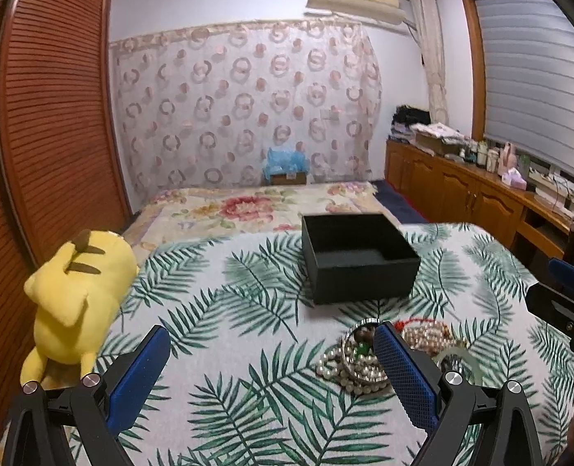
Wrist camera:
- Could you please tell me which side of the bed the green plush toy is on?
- The plush toy is actually yellow rather than green, and it is on the left side of the bed.
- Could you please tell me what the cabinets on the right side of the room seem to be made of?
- Brown wood, it seems.
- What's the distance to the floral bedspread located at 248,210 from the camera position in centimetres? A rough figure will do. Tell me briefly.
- The estimated depth of the floral bedspread located at 248,210 from the camera is 124 cm.
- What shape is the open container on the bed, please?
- It is a rectangular box with an open top.
